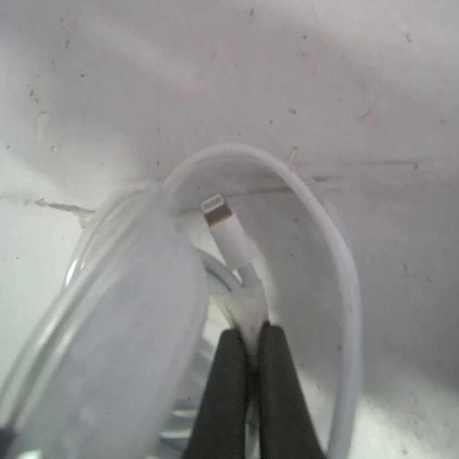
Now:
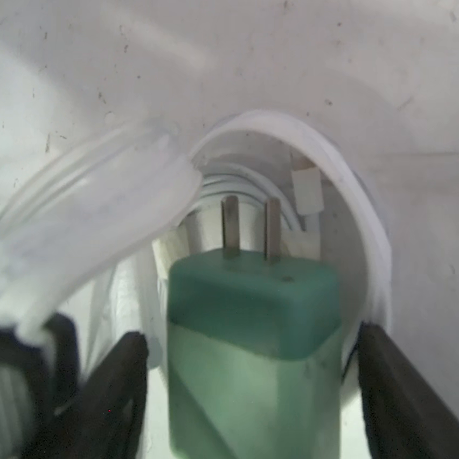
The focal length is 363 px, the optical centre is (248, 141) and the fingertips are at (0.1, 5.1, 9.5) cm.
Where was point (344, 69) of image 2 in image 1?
[309, 80]
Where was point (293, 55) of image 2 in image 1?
[258, 64]
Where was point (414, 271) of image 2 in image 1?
[371, 272]
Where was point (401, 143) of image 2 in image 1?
[361, 151]
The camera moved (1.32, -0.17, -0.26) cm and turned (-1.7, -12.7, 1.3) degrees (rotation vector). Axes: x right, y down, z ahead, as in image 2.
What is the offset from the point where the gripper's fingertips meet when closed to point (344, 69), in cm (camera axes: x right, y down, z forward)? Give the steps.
Same point in image 1: (309, 80)
Lens distortion: small
Corrected for the turn = (309, 80) rotated by (1.7, 12.7, -1.3) degrees = (395, 62)
Disparity in x = 395 - 344 = 51 px
Pixels from centre = 395 - 248 = 147 px
Depth = (focal length × move right - pixels from centre × move ahead) / disparity = (363 × 1.32 - 147 × (-0.26)) / 51 = (479.16 - (-38.22)) / 51 = 517.38 / 51 = 10.1 cm
Right of the camera = (x - centre x) × depth / focal length = (344 - 248) × 10.1 / 363 = 2.7 cm
Down from the camera = (y - centre y) × depth / focal length = (69 - 141) × 10.1 / 363 = -2.0 cm
Offset = (right, down, depth) - fingertips = (2.7, -2.0, 10.1) - (0.1, 5.1, 9.5) = (2.6, -7.1, 0.6) cm
Between the fingers? no
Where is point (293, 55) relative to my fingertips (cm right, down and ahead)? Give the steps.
Same point in image 1: (258, 64)
Lens distortion: small
Corrected for the turn = (258, 64) rotated by (1.7, 12.7, -1.3) degrees = (339, 49)
Disparity in x = 339 - 293 = 46 px
Pixels from centre = 339 - 248 = 91 px
Depth = (focal length × move right - pixels from centre × move ahead) / disparity = (363 × 1.32 - 91 × (-0.26)) / 46 = (479.16 - (-23.66)) / 46 = 502.82 / 46 = 10.9 cm
Right of the camera ≈ 1.4 cm
Down from the camera ≈ -2.4 cm
Offset = (right, down, depth) - fingertips = (1.4, -2.4, 10.9) - (0.1, 5.1, 9.5) = (1.3, -7.5, 1.4) cm
Between the fingers? no
